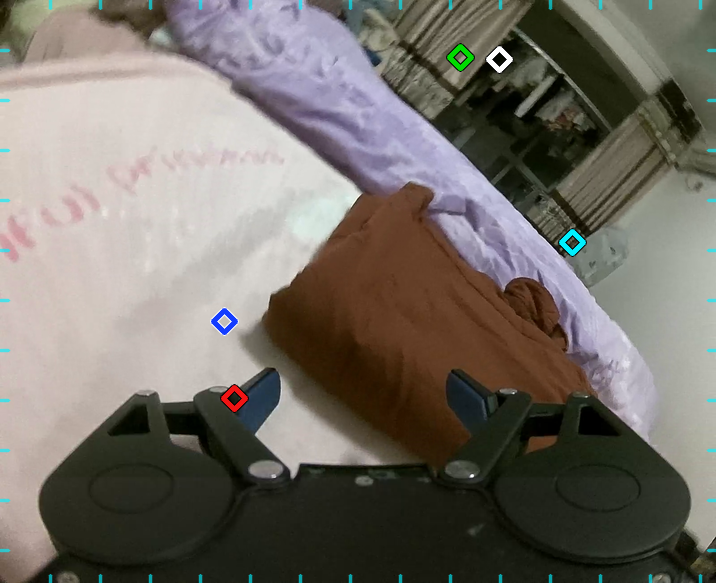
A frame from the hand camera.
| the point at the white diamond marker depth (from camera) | 228 centimeters |
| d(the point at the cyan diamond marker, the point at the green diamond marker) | 166 centimeters |
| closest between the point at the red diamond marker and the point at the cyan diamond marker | the point at the red diamond marker |
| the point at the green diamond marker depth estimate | 186 centimeters |
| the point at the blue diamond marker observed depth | 17 centimeters |
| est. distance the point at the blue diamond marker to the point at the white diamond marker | 322 centimeters |
